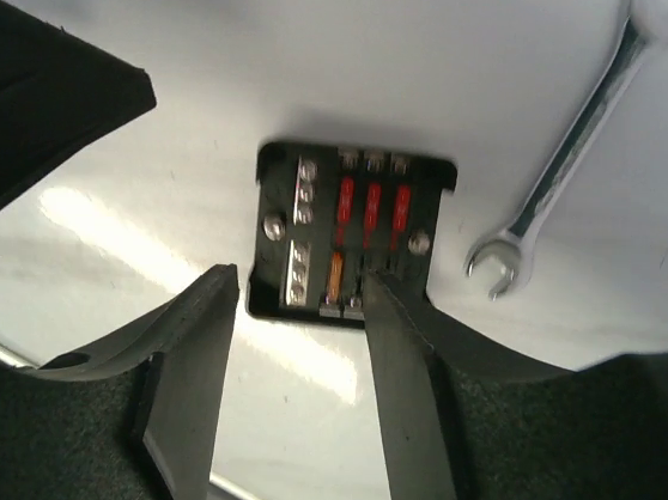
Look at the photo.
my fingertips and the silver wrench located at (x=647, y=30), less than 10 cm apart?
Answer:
no
